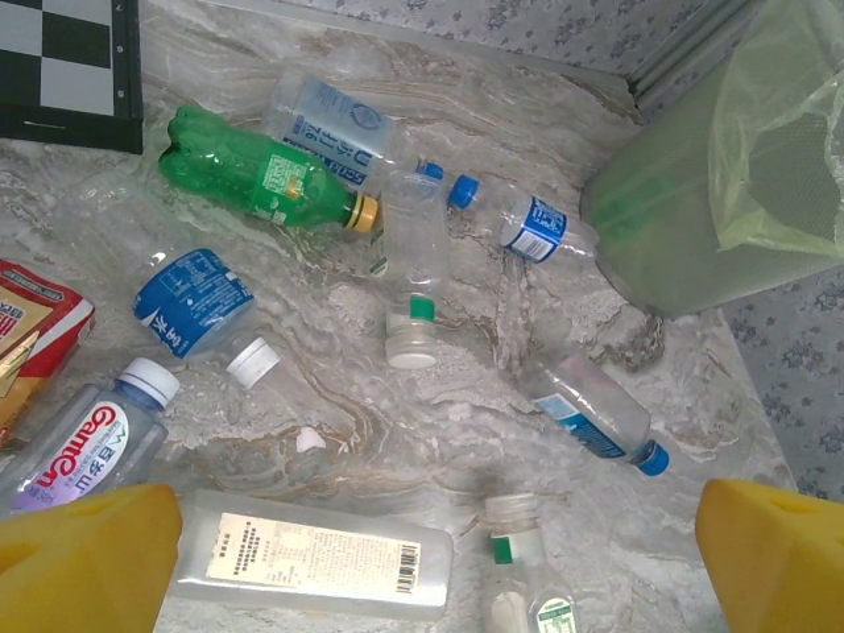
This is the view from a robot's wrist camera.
If the yellow cap at x=364, y=214 were nudged slightly leftward in the image, would it get farther sideways from the white cap at x=145, y=375?
Answer:
No
Tap the white cap at x=145, y=375 on its right side, camera view. Does the white cap at x=145, y=375 end up farther or closer, relative to the yellow cap at x=364, y=214?
Answer:
Farther
With image x growing to the right, if the target is the blue cap at x=464, y=190 and the gripper is at the white printed label at x=309, y=559, is the error (target x minus gripper x) negative or positive?
Answer:
Positive
